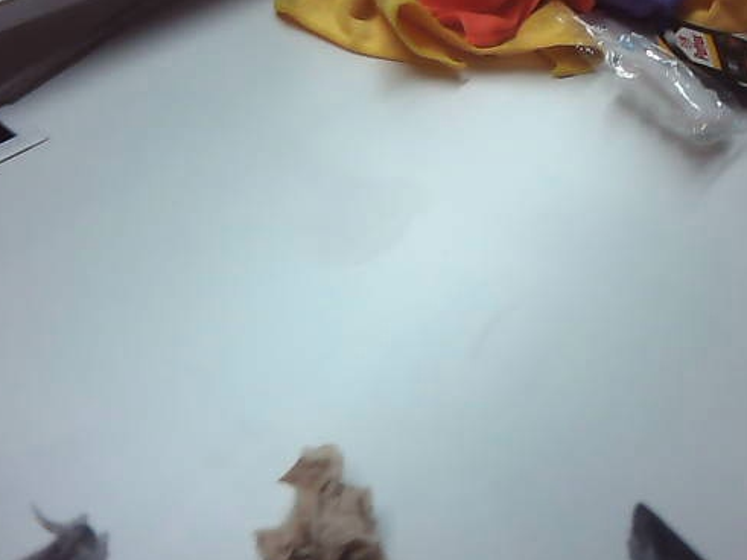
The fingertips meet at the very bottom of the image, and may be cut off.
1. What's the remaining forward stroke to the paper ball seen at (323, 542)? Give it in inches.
About 4.0 in.
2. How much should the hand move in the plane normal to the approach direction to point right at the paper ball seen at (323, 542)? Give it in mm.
Left by 29 mm, down by 127 mm.
